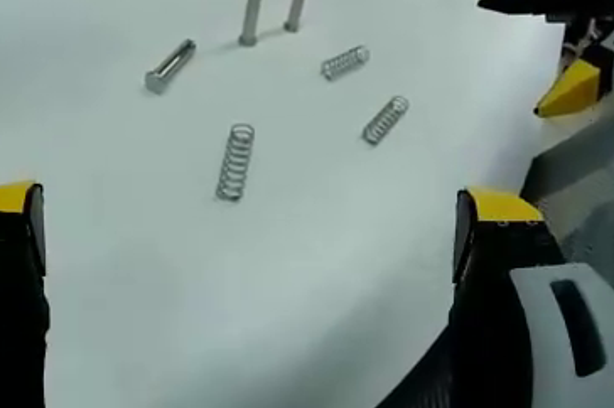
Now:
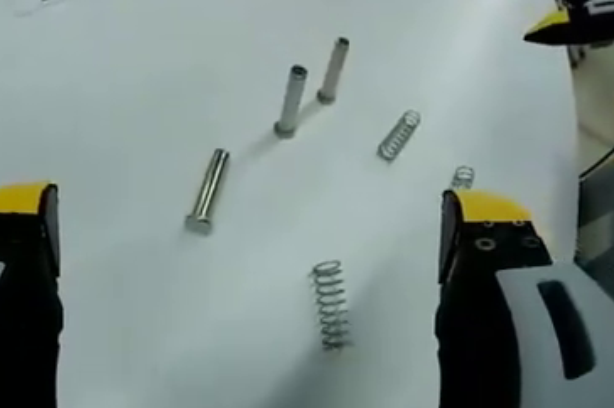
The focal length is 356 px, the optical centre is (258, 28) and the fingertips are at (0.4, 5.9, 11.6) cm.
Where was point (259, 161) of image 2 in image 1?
[221, 57]
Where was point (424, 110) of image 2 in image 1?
[376, 53]
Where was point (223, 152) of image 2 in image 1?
[192, 43]
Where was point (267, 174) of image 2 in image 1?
[222, 65]
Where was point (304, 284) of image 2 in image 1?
[222, 141]
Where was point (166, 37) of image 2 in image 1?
out of view
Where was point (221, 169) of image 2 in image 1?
[187, 53]
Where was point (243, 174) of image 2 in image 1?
[204, 62]
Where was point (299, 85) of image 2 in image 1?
[256, 0]
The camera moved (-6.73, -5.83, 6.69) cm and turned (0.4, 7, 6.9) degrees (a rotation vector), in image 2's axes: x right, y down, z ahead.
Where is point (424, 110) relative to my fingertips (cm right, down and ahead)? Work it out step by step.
In image 1: (376, 53)
Lens distortion: too large to triangulate
Estimated depth ≈ 29.2 cm
Right of the camera ≈ 15.0 cm
Down from the camera ≈ 7.4 cm
From the fingertips = (right, down, depth) - fingertips = (15.0, 7.4, 29.2) - (0.4, 5.9, 11.6) = (14.6, 1.5, 17.6) cm
Between the fingers? no
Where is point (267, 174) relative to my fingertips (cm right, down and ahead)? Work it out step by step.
In image 1: (222, 65)
Lens distortion: too large to triangulate
Estimated depth ≈ 22.4 cm
Right of the camera ≈ 0.6 cm
Down from the camera ≈ 9.8 cm
From the fingertips = (right, down, depth) - fingertips = (0.6, 9.8, 22.4) - (0.4, 5.9, 11.6) = (0.2, 3.9, 10.8) cm
Between the fingers? no
